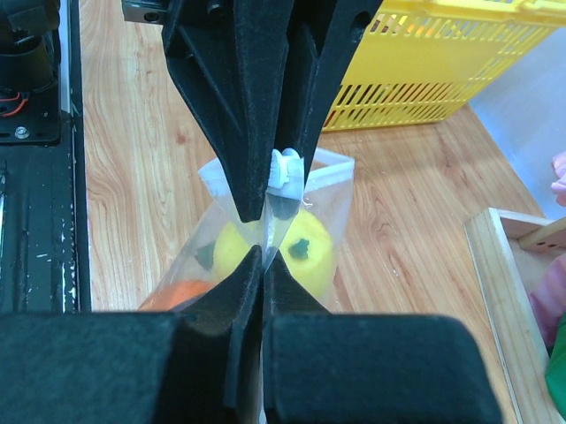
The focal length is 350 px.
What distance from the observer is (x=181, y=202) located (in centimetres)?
41.1

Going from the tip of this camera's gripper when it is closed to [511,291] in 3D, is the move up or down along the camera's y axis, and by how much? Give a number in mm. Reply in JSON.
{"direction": "down", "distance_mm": 84}

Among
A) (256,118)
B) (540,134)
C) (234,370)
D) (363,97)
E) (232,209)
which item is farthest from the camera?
(540,134)

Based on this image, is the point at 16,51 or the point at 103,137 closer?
the point at 16,51

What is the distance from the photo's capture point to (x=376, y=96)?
483 millimetres

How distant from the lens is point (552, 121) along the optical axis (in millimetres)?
590

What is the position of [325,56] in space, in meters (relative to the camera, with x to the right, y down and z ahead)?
(0.015, -0.052, 0.115)

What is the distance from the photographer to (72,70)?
0.465 m

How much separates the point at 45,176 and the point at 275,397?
1.442ft

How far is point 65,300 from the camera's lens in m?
0.326

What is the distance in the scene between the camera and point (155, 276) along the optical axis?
0.360 m

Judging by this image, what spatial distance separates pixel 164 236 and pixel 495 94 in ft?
2.222

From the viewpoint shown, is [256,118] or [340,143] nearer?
[256,118]

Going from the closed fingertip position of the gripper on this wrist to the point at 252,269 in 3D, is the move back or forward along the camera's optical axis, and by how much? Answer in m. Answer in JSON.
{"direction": "back", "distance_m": 0.038}

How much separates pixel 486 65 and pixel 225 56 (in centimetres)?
50.7

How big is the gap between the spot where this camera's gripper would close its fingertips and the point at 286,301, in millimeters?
64

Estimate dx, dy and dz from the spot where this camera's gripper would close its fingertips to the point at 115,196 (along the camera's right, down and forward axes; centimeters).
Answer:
(-18.2, -3.5, 24.2)

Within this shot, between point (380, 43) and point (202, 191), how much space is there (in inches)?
10.59

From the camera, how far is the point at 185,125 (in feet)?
1.542

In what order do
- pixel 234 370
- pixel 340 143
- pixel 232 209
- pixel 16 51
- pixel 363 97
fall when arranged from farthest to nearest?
pixel 340 143 → pixel 363 97 → pixel 16 51 → pixel 232 209 → pixel 234 370

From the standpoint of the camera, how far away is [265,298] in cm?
9.0

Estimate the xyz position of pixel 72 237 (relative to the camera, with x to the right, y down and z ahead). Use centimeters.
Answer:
(-21.7, 2.9, 35.7)

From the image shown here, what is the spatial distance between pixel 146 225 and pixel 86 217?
0.206 ft

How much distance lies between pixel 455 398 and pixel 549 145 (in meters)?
0.743

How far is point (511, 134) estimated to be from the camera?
0.654 m

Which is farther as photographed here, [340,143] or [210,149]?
[340,143]

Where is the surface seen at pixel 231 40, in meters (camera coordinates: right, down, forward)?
(-0.018, -0.062, 0.124)
